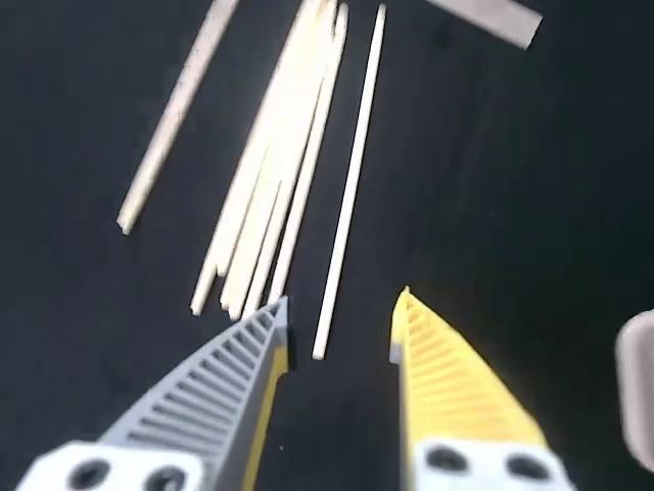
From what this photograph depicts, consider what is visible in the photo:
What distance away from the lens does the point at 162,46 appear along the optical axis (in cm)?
28.6

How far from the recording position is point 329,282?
23.7 cm

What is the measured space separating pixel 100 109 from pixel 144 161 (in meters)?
0.046

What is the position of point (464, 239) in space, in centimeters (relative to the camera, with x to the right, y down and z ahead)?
(7.5, 0.0, 23.6)

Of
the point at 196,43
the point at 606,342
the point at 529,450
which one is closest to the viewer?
the point at 529,450

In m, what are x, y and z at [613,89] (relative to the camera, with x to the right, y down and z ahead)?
(0.158, -0.080, 0.247)

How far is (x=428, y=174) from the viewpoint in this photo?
0.808 feet

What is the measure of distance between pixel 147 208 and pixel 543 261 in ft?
0.688

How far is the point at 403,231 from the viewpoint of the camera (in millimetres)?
240

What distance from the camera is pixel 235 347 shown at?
0.356 feet

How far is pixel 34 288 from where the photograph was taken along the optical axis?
257 mm

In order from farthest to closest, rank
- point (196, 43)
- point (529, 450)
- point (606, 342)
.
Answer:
point (196, 43), point (606, 342), point (529, 450)

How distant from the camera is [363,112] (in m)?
0.259

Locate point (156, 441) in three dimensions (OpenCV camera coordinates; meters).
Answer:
(-0.028, 0.035, 0.081)

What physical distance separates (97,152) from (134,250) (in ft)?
0.213

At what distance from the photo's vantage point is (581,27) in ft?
0.847

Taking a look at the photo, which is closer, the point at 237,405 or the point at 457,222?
the point at 237,405

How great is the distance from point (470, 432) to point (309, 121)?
20.6 cm

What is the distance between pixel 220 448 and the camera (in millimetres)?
80

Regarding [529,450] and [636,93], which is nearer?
[529,450]

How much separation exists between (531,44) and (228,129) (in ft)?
0.577

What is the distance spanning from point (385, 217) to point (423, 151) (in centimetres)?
4.2
